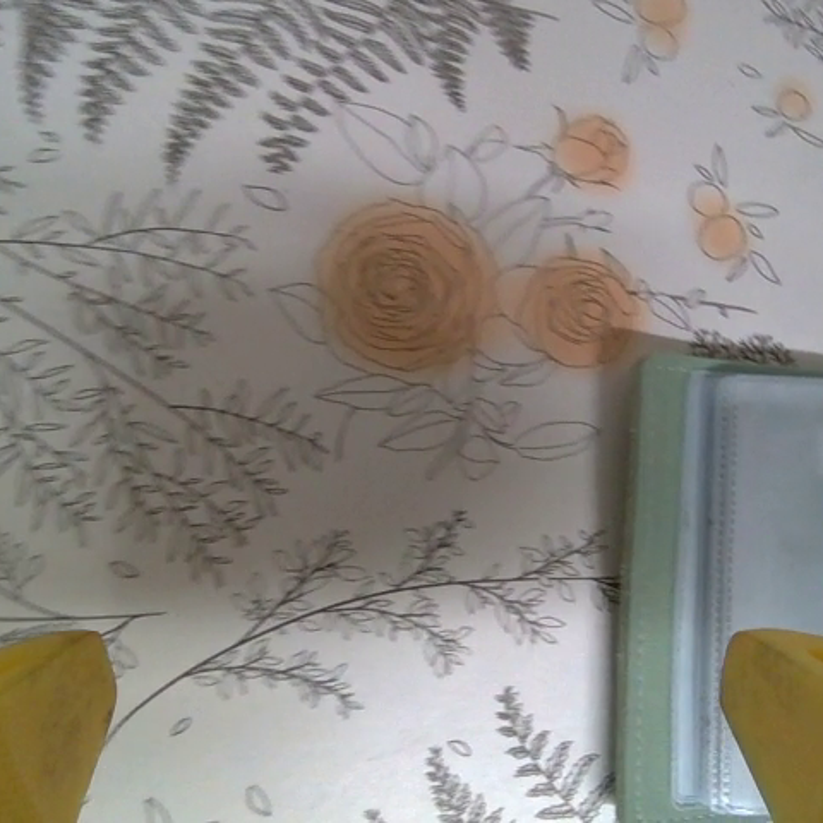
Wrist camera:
Would a 3.4 cm advance of the TCP along its approach vector fall short of the sage-green card holder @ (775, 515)? -> Yes.
Does reaching the sage-green card holder mean moving the hand left or right? -> Right.
